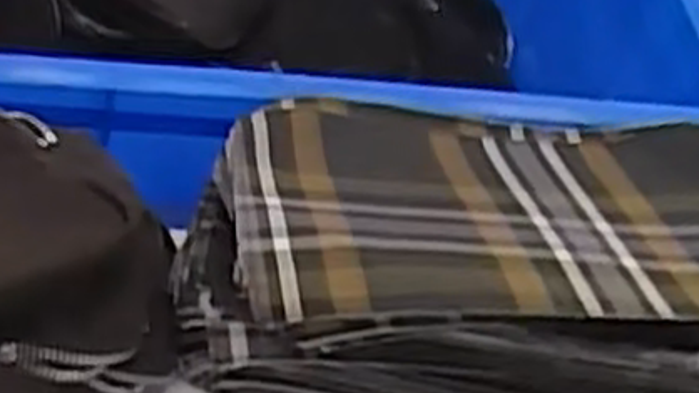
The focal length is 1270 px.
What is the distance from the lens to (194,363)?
508 mm

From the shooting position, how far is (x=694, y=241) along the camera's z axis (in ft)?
1.82

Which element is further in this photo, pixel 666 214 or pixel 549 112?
pixel 549 112

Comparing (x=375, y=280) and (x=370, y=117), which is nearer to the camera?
(x=375, y=280)

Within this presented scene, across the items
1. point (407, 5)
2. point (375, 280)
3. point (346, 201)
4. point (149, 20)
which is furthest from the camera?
point (407, 5)

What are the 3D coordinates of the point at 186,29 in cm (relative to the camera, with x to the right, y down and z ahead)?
(-9.8, -10.1, 76.2)

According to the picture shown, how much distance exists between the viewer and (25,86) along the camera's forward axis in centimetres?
59.6

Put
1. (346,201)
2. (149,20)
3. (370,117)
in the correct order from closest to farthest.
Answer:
(346,201) → (370,117) → (149,20)

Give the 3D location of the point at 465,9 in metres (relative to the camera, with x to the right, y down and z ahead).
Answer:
(0.081, -0.132, 0.914)

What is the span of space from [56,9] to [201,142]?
17.7 cm

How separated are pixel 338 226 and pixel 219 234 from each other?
6.2 centimetres

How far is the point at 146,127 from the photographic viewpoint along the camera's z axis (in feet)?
2.05

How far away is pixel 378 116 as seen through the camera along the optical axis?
1.981 ft

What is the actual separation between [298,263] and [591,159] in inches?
7.28

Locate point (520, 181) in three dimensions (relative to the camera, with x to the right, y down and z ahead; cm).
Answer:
(7.7, -0.7, 59.2)

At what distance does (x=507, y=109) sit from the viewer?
652 mm

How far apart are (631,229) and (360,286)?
0.14m

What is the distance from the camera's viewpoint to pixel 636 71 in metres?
0.88

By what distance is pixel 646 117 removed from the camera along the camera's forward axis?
2.172ft

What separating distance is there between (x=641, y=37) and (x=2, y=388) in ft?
1.76

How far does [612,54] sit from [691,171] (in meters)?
0.30

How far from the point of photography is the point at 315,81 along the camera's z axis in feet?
2.04
